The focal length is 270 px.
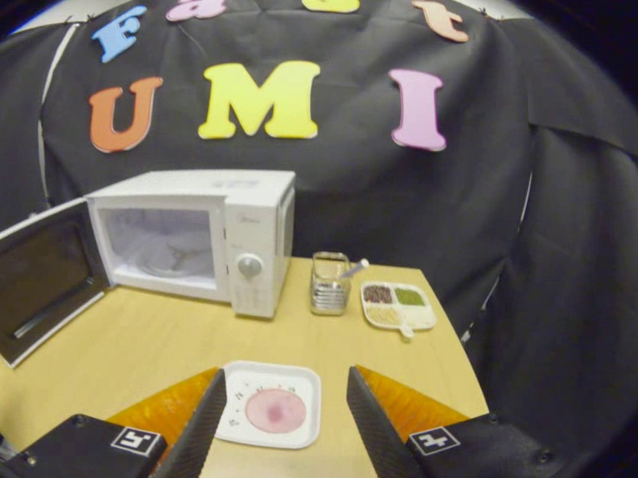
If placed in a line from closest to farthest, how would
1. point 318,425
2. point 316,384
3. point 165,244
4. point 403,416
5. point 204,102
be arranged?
point 403,416 < point 318,425 < point 316,384 < point 165,244 < point 204,102

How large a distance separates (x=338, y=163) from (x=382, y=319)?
20.66 inches

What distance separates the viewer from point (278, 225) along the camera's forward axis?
1.450ft

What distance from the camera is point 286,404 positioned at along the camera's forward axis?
0.296m

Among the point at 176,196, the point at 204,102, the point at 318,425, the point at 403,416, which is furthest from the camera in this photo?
the point at 204,102

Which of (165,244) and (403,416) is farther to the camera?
(165,244)

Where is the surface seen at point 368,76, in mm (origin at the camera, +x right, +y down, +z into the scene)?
(178, -584, 685)

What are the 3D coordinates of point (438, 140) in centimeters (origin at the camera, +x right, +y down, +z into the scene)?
(38.9, -36.1, 74.0)

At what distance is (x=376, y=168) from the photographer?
783 millimetres

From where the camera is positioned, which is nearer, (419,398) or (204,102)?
(419,398)

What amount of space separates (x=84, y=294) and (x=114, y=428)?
561 mm

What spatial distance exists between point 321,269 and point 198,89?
0.719 meters

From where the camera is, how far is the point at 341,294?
0.512 meters

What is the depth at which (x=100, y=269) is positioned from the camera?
450 mm

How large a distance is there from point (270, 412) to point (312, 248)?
2.087 ft

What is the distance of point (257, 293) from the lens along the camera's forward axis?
454mm

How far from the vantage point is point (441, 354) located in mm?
421

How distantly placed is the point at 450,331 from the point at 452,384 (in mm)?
155

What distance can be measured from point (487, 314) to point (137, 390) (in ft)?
3.835

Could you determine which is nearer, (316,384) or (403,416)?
(403,416)

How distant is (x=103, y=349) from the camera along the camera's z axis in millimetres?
316

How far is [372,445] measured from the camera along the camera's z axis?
80 millimetres

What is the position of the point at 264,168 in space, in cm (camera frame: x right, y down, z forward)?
(-16.1, -24.8, 78.6)
